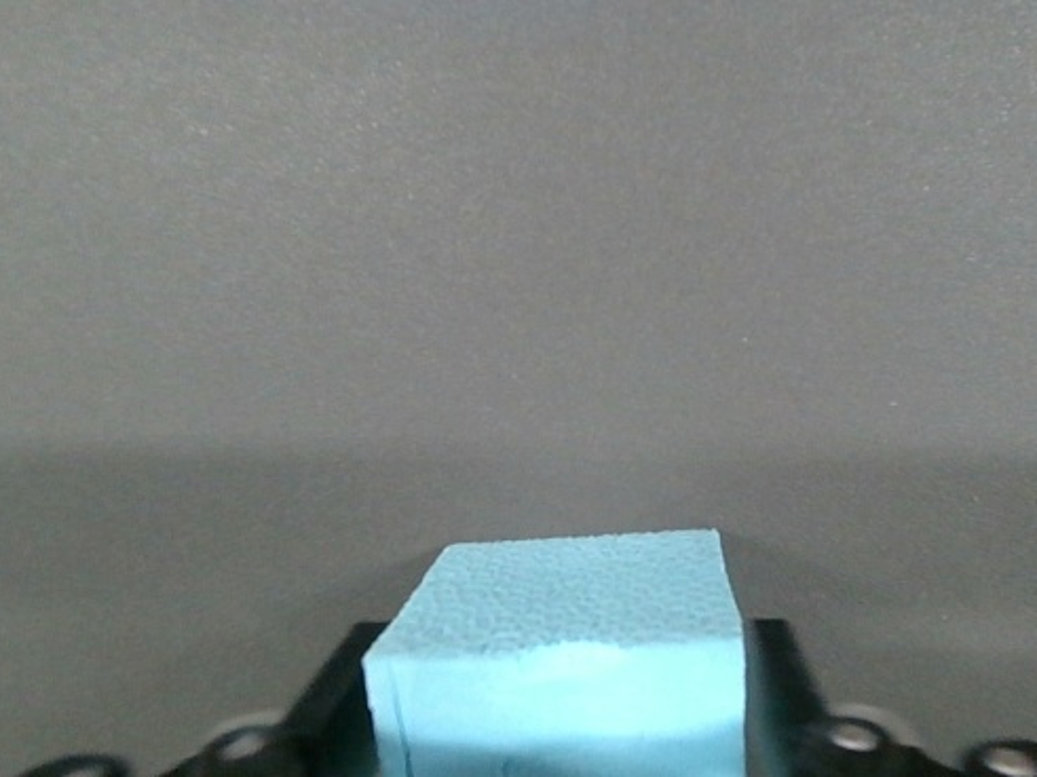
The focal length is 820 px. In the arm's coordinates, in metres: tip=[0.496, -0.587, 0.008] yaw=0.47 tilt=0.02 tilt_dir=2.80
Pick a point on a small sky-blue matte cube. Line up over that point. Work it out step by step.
Small sky-blue matte cube: pixel (560, 712)
Spot straight below the gripper: (574, 690)
Error right in the picture ~ 0.001 m
Error up in the picture ~ 0.012 m (as if seen from straight overhead; perspective puts the point's pixel below the landing spot)
Picture right, in the arm's axes = (cos(yaw), sin(yaw)) = (cos(0.47), sin(0.47)) = (0.892, 0.453)
Picture up, in the arm's axes = (-sin(yaw), cos(yaw)) = (-0.453, 0.892)
Move = error right * picture right + error up * picture up = 0.001 * (0.892, 0.453) + 0.012 * (-0.453, 0.892) = (-0.005, 0.011) m
New position = tip + move = (0.496, -0.587) + (-0.005, 0.011) = (0.491, -0.576) m
Length of the move = sqrt((-0.005)**2 + 0.011**2) = 0.012 m
Lined up before the move (within 0.02 m)? 0.012 < 0.02, so yes
